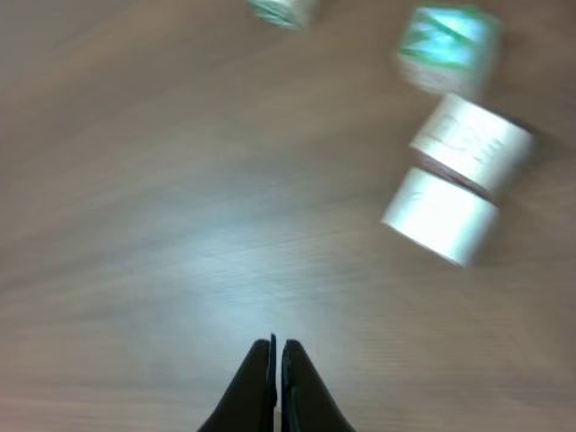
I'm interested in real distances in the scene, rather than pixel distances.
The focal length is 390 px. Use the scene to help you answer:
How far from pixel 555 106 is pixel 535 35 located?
1.59 inches

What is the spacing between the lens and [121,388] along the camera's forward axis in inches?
11.09

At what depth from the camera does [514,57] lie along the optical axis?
0.203 meters

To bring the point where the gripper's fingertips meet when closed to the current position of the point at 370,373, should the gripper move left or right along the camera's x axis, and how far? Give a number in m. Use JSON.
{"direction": "right", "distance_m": 0.046}

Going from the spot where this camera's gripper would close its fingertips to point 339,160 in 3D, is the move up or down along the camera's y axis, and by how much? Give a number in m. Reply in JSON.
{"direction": "up", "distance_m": 0.068}

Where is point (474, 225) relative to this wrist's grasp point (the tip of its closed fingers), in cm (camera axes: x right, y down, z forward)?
(8.5, -3.1, 7.9)

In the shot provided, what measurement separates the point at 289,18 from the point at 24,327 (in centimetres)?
34.7

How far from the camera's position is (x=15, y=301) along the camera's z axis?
35.7cm

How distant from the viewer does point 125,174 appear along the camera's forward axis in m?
0.320

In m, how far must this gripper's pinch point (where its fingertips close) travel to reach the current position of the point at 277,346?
0.145

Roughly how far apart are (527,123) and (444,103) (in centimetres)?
4.0

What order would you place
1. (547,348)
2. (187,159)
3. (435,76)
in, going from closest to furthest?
(547,348) → (435,76) → (187,159)

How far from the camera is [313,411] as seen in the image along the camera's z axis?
6.1 centimetres

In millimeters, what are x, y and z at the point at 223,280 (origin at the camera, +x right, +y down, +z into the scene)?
(-43, 43, 259)

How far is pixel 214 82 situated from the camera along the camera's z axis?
0.295 meters

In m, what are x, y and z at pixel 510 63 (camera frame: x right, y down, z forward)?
(0.115, -0.080, 0.203)

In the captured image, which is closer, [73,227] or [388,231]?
[388,231]

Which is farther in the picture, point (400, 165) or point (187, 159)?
point (187, 159)

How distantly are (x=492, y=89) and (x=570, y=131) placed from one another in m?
0.042

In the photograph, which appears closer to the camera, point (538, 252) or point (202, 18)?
point (538, 252)

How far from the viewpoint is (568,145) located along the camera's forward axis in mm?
186

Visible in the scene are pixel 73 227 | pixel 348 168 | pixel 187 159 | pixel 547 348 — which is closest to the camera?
pixel 547 348

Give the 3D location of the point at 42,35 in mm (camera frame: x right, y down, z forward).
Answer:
(-251, -184, 386)

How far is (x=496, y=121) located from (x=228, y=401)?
16.7 cm

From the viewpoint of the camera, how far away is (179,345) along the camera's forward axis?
266 mm

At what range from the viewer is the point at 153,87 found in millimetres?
325

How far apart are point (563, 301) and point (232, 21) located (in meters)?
0.280
